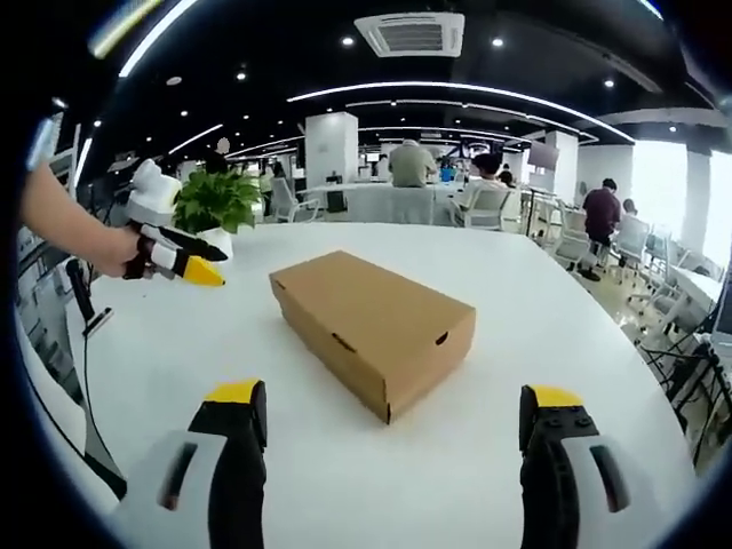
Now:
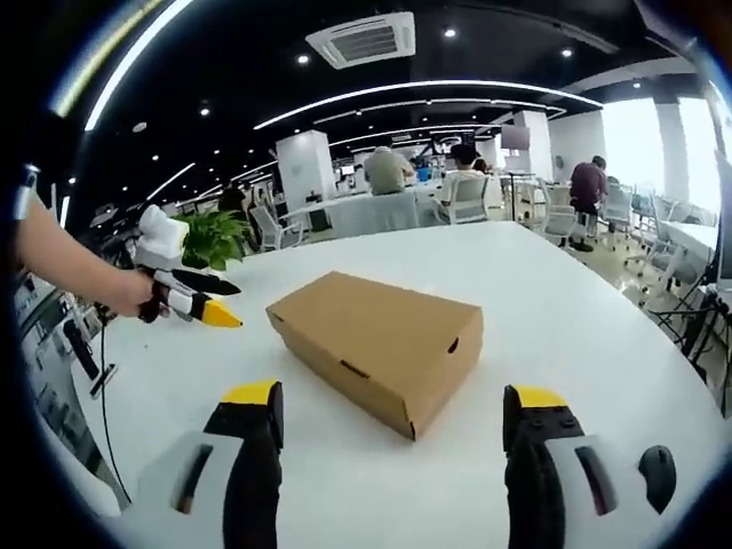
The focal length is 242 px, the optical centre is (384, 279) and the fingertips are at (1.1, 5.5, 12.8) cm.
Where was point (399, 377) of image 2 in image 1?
[384, 358]
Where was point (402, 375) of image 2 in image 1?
[387, 357]
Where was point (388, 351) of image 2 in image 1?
[378, 332]
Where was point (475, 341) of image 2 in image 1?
[464, 338]
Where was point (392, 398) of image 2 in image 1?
[374, 376]
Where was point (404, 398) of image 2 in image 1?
[385, 378]
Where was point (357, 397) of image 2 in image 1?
[340, 372]
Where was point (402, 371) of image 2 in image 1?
[388, 351]
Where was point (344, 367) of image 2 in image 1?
[334, 339]
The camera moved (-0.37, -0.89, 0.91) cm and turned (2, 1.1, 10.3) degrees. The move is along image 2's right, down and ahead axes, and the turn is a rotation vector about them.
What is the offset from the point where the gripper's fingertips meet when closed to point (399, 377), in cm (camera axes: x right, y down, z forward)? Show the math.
Match in image 1: (384, 358)
Lens distortion: too large to triangulate
Estimated depth: about 19.7 cm
Right of the camera: about 1.3 cm
Down from the camera: about 8.5 cm
From the fingertips = (right, down, depth) - fingertips = (1.3, 8.5, 19.7) - (1.1, 5.5, 12.8) = (0.2, 3.0, 6.9) cm
Would the fingertips close on that exact spot? no
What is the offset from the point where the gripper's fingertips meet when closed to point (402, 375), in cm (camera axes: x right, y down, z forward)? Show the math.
Match in image 1: (387, 357)
Lens distortion: too large to triangulate
Estimated depth: about 19.9 cm
Right of the camera: about 1.6 cm
Down from the camera: about 8.4 cm
From the fingertips = (right, down, depth) - fingertips = (1.6, 8.4, 19.9) - (1.1, 5.5, 12.8) = (0.5, 2.9, 7.1) cm
Would the fingertips close on that exact spot? no
